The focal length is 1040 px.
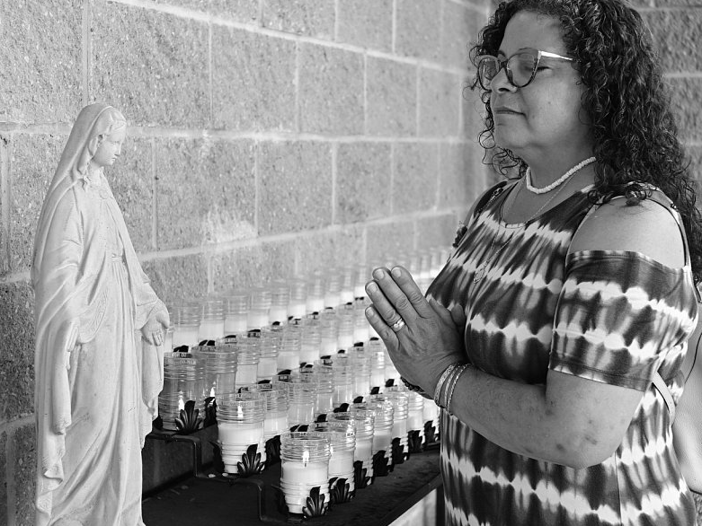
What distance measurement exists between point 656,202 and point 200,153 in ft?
5.01

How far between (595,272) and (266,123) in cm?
182

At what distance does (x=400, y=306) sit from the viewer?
1.87 meters

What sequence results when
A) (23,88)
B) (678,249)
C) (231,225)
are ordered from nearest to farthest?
(678,249) < (23,88) < (231,225)

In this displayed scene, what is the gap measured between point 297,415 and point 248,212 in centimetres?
99

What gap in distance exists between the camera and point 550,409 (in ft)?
5.39

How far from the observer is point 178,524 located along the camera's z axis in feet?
7.08

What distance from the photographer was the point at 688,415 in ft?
6.26

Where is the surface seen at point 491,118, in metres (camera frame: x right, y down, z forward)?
(0.30, -0.31, 2.22)

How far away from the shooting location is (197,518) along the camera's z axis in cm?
220

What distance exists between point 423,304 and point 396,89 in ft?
8.46

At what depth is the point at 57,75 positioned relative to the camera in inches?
88.0

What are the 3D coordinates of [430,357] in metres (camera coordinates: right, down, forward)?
(0.14, 0.17, 1.88)

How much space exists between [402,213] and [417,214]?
0.20m

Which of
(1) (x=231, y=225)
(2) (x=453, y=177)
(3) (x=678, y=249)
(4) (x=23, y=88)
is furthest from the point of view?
(2) (x=453, y=177)

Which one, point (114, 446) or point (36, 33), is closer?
point (114, 446)

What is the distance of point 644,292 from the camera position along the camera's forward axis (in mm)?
1607

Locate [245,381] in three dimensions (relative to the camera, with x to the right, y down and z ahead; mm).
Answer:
(-244, 277, 2418)

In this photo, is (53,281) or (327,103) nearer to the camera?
(53,281)

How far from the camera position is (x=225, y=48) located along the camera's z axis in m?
2.99

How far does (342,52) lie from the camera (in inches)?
149

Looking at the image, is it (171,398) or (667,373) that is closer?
(667,373)

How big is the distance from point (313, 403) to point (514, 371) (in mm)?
706
